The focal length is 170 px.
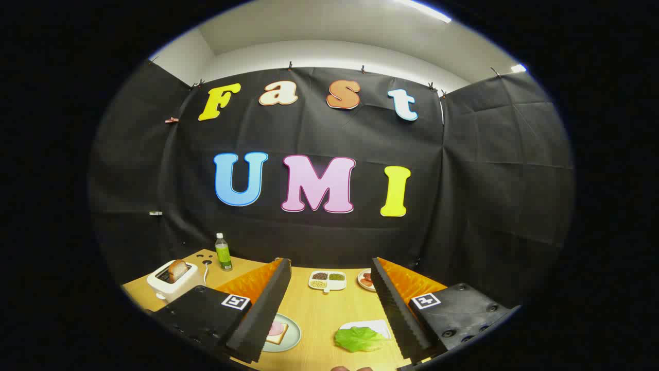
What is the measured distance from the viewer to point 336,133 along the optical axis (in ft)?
2.77

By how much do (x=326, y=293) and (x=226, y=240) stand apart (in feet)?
2.09

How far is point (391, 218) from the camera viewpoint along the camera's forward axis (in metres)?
0.89

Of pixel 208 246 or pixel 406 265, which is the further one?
pixel 406 265

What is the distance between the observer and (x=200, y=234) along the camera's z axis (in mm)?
751

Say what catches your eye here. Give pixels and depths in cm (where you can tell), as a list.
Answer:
- small green bottle [223, 252]: 58.3 cm
- wooden table [322, 308]: 44.2 cm
- pale green plate [291, 337]
- white toaster [172, 281]
- white tray [378, 325]
- leafy greens [359, 338]

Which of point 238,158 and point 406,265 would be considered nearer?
point 238,158

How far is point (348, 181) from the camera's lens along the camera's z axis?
85.0cm

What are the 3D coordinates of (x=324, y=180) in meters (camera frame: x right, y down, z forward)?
(-0.049, -0.066, 0.833)

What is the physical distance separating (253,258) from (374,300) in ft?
2.20

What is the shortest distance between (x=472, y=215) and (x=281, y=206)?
3.475 ft

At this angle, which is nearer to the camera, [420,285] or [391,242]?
[420,285]

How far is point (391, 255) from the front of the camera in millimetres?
899

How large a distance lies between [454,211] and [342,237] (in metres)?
0.72

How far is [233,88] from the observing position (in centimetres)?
75.0

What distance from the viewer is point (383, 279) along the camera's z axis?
10.3 cm

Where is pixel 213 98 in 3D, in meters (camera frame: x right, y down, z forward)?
(-0.806, -0.717, 0.731)

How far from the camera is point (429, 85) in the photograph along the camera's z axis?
0.95m
